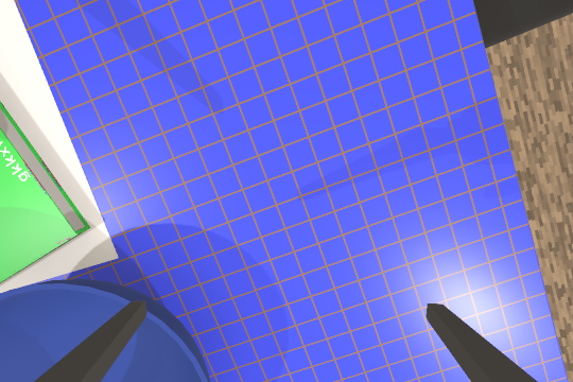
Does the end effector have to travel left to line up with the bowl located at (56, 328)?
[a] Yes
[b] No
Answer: a
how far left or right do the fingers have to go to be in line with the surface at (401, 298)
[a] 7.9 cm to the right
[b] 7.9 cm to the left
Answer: a
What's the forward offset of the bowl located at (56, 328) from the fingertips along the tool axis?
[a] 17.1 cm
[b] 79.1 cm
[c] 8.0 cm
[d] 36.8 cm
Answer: c
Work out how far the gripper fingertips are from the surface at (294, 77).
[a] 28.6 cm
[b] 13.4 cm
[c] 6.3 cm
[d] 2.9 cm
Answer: b
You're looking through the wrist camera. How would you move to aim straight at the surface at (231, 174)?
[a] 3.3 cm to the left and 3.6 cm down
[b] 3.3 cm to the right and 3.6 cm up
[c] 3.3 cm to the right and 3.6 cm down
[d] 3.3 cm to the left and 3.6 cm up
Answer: d
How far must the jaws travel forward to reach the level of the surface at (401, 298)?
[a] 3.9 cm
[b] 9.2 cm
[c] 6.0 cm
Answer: b
